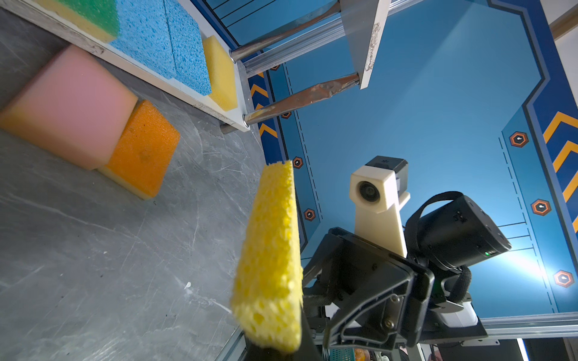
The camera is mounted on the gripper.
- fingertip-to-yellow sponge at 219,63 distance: 15.2 inches
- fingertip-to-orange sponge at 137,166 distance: 9.6 inches
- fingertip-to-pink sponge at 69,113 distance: 9.4 inches
